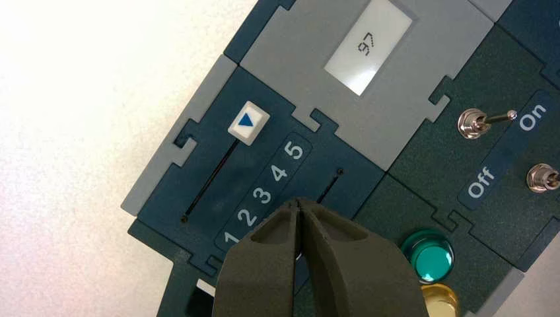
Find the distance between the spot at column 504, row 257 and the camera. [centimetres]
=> 16.9
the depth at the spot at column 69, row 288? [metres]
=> 0.160
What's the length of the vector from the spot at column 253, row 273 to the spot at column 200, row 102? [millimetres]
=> 103
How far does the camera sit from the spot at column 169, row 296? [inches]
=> 6.3
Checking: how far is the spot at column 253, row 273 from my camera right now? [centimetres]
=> 7.2
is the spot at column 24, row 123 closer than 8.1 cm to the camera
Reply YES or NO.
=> NO
